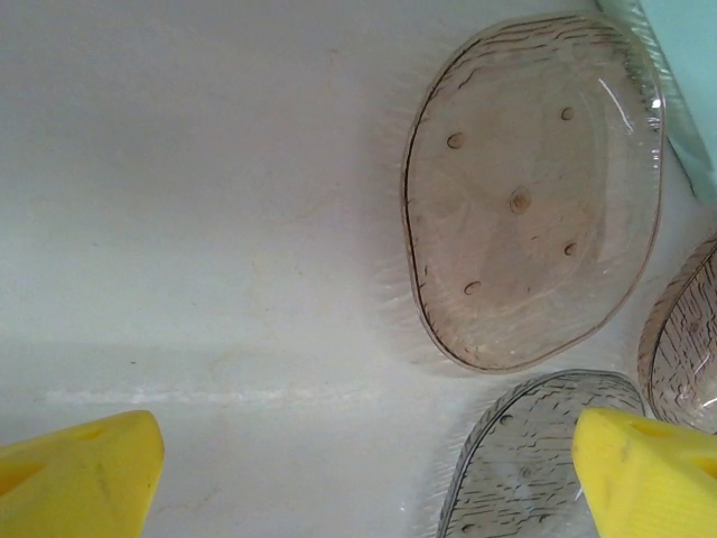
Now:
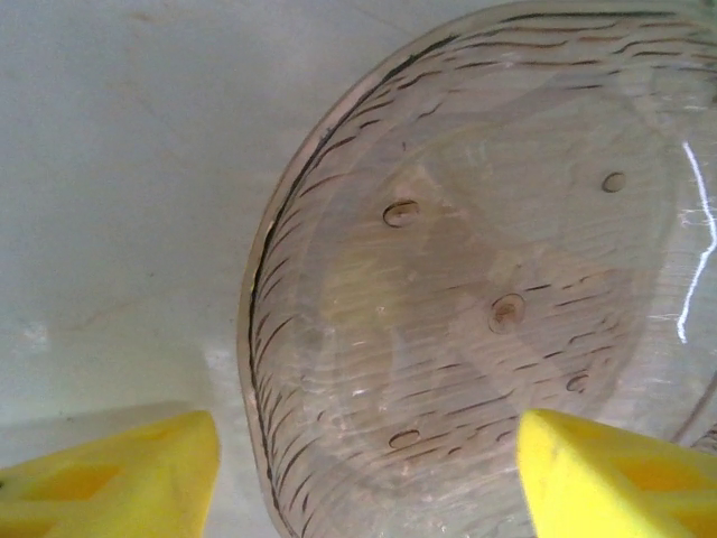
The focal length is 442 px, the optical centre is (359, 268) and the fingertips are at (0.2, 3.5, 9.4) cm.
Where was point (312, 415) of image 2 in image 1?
[422, 268]
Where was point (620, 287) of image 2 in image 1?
[584, 180]
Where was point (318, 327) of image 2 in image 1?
[421, 213]
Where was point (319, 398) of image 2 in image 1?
[424, 258]
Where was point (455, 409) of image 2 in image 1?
[500, 268]
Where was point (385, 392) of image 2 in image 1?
[458, 256]
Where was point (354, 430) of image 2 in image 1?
[444, 282]
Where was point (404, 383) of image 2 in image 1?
[468, 250]
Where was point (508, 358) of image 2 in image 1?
[526, 230]
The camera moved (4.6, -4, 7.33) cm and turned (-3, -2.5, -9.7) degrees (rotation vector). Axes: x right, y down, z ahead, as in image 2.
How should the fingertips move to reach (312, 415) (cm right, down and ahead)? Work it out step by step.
In image 1: (422, 268)
Lens distortion: small
With the camera's turn undone = (422, 268) rotated by (3, 2.5, 9.7) degrees = (443, 257)
Disparity in y = 257 − 415 = -158 px
Pixels from centre = 257 − 268 = -11 px
Depth = (focal length × move down − pixels from centre × move ahead) ÷ disparity = (442 × (-4) − (-11) × 7.33) ÷ (-158) = (-1768 − (-80.63)) ÷ (-158) = -1687.37 ÷ (-158) = 10.7 cm
Right of the camera = (x − centre x) × depth ÷ focal length = (312 − 359) × 10.7 ÷ 442 = -1.1 cm
Down from the camera = (y − centre y) × depth ÷ focal length = (415 − 268) × 10.7 ÷ 442 = 3.6 cm
From the fingertips = (right, down, depth) − fingertips = (-1.1, 3.6, 10.7) − (0.2, 3.5, 9.4) = (-1.3, 0.1, 1.3) cm
Is that point where the fingertips would close? maybe
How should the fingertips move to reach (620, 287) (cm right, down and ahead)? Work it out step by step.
In image 1: (584, 180)
Lens distortion: small
With the camera's turn undone = (584, 180) rotated by (3, 2.5, 9.7) degrees = (625, 196)
Disparity in y = 196 − 287 = -91 px
Pixels from centre = 196 − 268 = -72 px
Depth = (focal length × move down − pixels from centre × move ahead) ÷ disparity = (442 × (-4) − (-72) × 7.33) ÷ (-91) = (-1768 − (-527.76)) ÷ (-91) = -1240.24 ÷ (-91) = 13.6 cm
Right of the camera = (x − centre x) × depth ÷ focal length = (620 − 359) × 13.6 ÷ 442 = 8.0 cm
Down from the camera = (y − centre y) × depth ÷ focal length = (287 − 268) × 13.6 ÷ 442 = 0.6 cm
From the fingertips = (right, down, depth) − fingertips = (8.0, 0.6, 13.6) − (0.2, 3.5, 9.4) = (7.8, -2.9, 4.2) cm
Is that point where the fingertips would close? no
